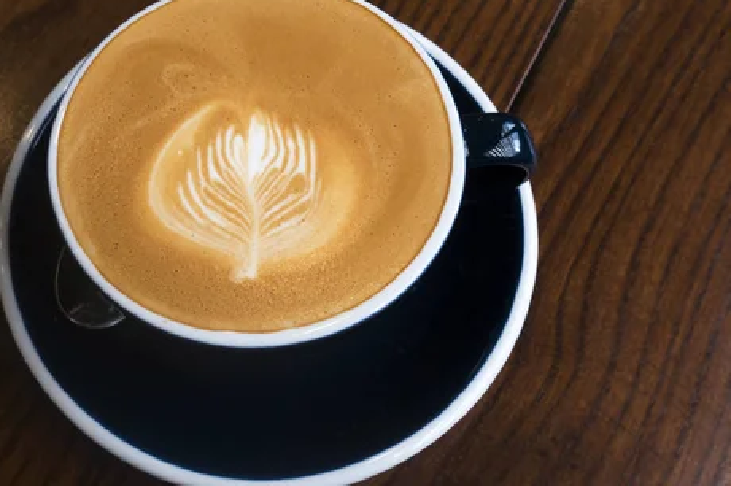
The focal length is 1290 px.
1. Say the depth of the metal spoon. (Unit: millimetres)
332
